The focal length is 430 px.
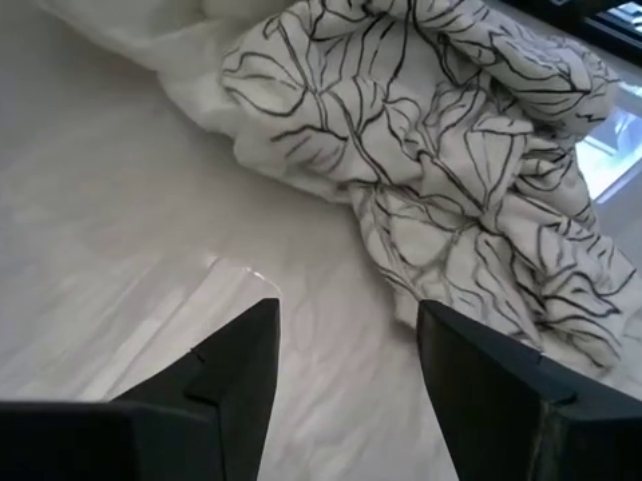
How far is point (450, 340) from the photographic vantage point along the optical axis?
85 millimetres

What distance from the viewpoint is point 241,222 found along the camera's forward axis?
0.194m

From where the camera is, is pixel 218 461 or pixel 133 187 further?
pixel 133 187

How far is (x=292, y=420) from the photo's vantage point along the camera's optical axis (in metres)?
0.147

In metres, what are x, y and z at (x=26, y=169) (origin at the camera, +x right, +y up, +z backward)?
(-0.123, 0.030, -0.172)

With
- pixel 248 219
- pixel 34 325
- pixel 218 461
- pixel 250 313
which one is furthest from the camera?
pixel 248 219

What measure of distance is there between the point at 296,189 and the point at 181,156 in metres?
0.058

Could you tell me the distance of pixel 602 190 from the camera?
12.51 inches

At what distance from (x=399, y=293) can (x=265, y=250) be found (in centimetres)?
6.3

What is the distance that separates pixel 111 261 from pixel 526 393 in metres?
0.148

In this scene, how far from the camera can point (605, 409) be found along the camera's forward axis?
5.7cm

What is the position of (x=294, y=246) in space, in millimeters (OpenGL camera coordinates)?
(-12, -3, -195)

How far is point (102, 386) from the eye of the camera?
0.437ft

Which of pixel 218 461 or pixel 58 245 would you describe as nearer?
pixel 218 461

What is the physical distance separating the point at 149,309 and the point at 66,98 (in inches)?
4.89

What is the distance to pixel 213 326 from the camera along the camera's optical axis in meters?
0.159

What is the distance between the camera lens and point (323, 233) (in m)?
0.206

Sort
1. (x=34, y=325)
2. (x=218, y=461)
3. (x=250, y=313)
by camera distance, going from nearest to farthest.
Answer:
(x=218, y=461), (x=250, y=313), (x=34, y=325)

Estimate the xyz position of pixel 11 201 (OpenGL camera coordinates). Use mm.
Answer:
(-121, 15, -161)

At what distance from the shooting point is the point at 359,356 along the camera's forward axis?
17.1 centimetres

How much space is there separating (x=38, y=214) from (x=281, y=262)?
0.323ft

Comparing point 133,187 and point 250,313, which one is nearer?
point 250,313

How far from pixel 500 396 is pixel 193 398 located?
4.6 centimetres
